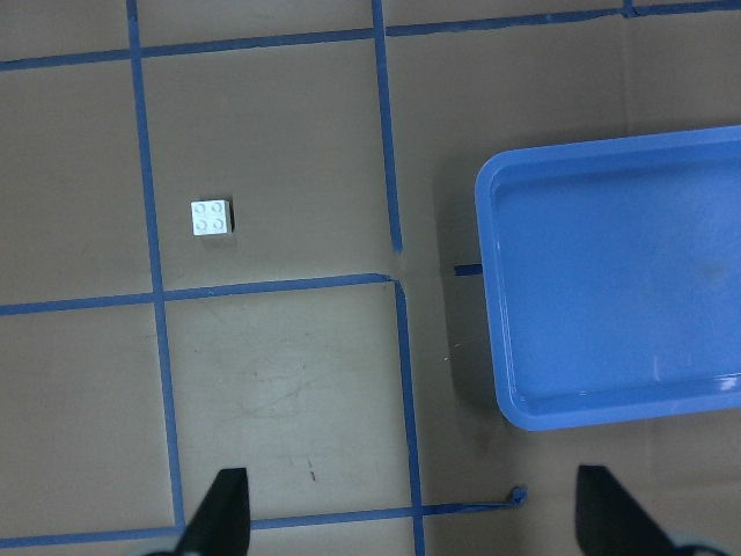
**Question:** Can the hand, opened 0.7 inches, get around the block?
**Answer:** No

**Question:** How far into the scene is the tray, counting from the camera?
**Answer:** The depth of the tray is 20.9 inches.

